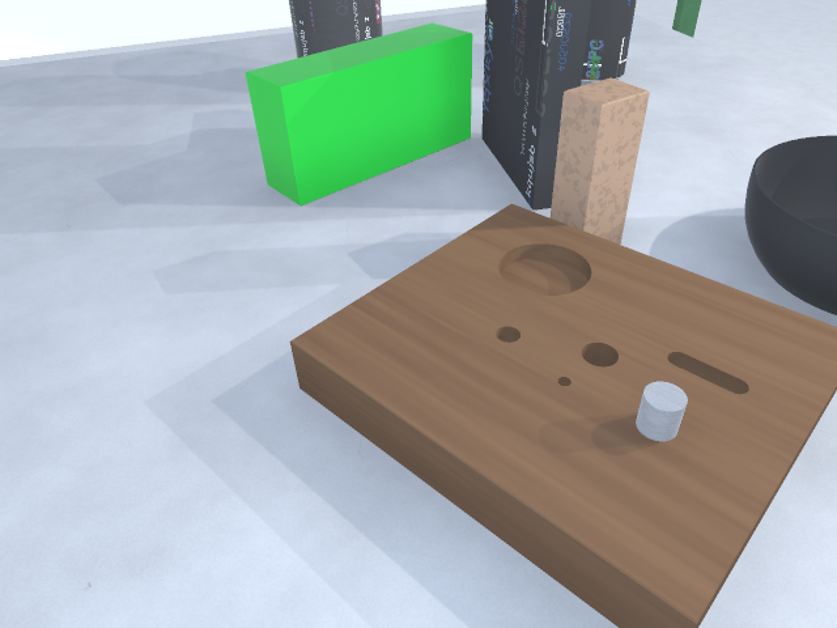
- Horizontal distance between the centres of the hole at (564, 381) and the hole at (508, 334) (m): 0.032
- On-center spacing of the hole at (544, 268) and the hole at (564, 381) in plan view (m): 0.072
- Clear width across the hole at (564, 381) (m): 0.005
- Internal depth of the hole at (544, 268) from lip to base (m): 0.008
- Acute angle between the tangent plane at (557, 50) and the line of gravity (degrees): 0
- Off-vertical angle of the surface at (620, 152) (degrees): 0
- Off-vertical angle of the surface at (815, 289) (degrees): 27
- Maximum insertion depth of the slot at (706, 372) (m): 0.007
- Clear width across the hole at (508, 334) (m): 0.010
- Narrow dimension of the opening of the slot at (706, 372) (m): 0.008
